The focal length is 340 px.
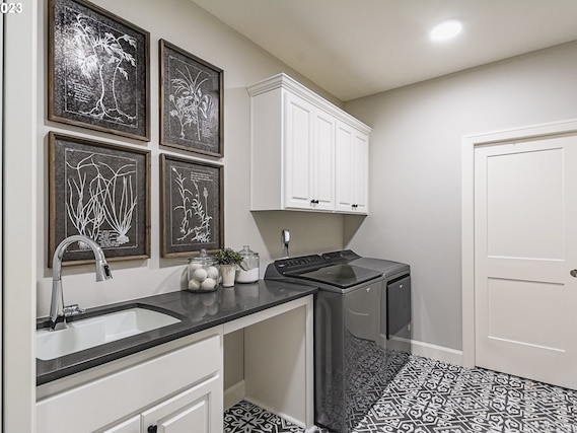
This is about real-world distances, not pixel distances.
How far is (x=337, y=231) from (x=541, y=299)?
1.84 meters

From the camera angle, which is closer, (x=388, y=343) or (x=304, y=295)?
(x=304, y=295)

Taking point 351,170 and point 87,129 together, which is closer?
point 87,129

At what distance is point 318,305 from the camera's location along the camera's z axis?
208 centimetres

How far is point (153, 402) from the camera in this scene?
1214mm

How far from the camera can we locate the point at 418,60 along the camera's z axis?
2740 mm

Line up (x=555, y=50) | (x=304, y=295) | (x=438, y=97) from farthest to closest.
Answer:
(x=438, y=97) → (x=555, y=50) → (x=304, y=295)

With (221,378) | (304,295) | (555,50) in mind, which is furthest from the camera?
(555,50)

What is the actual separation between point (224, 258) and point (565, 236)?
8.22 ft

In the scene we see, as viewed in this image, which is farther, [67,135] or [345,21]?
[345,21]

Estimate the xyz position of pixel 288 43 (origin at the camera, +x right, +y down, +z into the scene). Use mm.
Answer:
(3, -1314, 2559)

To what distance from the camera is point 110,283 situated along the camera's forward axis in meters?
1.70

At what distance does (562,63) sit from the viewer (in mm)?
2467

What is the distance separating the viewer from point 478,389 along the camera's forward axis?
2.46 metres

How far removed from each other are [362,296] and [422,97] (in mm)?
2045

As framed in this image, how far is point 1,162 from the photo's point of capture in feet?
2.64

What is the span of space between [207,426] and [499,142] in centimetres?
288

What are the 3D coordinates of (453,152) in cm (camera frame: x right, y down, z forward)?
(147, -57, 295)

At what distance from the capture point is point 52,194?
149 centimetres

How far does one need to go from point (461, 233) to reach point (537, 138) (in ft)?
3.07

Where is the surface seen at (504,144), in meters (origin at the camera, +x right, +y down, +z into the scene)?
(1.78, -0.59, 2.71)

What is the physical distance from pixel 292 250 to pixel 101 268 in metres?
1.81

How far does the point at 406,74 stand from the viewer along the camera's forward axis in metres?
3.00
